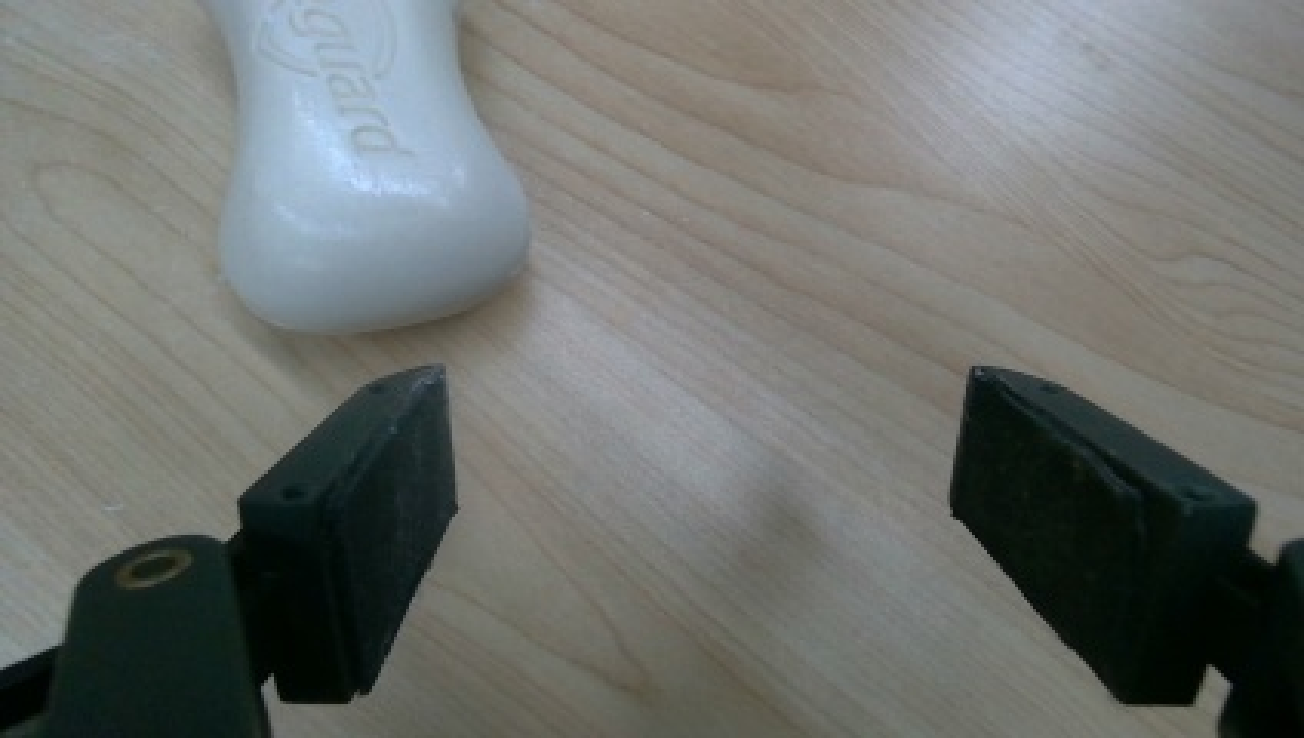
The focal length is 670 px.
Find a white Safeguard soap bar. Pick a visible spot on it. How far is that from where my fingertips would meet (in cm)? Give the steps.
Where the fingertips would meet: pixel (703, 407), depth ≈ 11.2 cm
White Safeguard soap bar: pixel (373, 216), depth ≈ 10.5 cm
Forward = object depth − fingertip depth = 10.5 − 11.2 = -0.7 cm
Right of the fingertips ≈ -5.3 cm
Down from the fingertips ≈ -3.0 cm
Straight-line distance = √(forward² + right² + down²) = √((-0.7)² + (-5.3)² + (-3.0)²) = 6.1 cm
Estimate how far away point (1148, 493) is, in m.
0.065
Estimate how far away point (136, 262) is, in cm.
12.6
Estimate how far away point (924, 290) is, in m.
0.148
